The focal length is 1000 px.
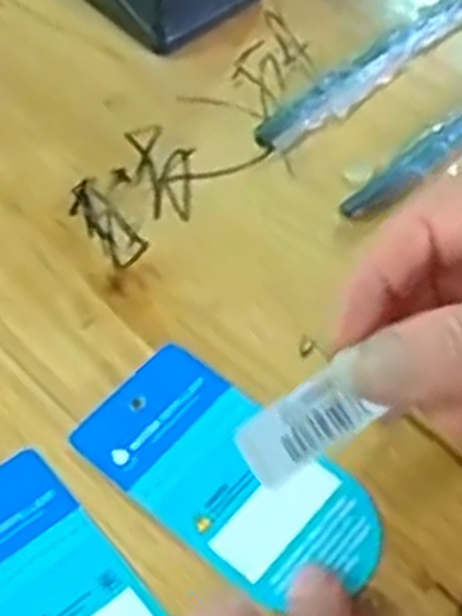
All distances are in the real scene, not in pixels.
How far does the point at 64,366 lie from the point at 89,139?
100 mm

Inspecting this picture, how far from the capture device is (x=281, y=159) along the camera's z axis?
367mm

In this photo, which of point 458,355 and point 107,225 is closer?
point 458,355

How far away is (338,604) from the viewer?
258 millimetres

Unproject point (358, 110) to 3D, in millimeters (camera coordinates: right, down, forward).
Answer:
(49, -76, 383)

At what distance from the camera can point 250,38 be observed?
40.8cm

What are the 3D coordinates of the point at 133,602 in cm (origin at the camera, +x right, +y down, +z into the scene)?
(-2.7, 8.1, 27.4)

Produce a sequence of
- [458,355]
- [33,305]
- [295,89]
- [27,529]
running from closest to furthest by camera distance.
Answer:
[458,355] < [27,529] < [33,305] < [295,89]

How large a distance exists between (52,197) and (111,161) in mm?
26

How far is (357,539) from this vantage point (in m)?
0.284

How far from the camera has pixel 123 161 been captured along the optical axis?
1.209 feet

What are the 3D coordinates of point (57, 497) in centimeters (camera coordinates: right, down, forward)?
(-5.1, 5.6, 29.3)

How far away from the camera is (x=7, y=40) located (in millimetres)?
405

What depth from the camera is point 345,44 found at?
40.3cm

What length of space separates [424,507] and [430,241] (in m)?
0.080

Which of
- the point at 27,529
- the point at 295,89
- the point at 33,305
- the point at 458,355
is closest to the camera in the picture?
the point at 458,355

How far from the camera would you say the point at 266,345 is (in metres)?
0.319

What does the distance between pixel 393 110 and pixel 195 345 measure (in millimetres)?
130

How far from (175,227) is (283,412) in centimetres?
11.1

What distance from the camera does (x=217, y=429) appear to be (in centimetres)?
30.3

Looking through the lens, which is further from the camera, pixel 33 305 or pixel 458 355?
pixel 33 305

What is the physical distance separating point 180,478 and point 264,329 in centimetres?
5.8

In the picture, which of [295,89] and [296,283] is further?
[295,89]
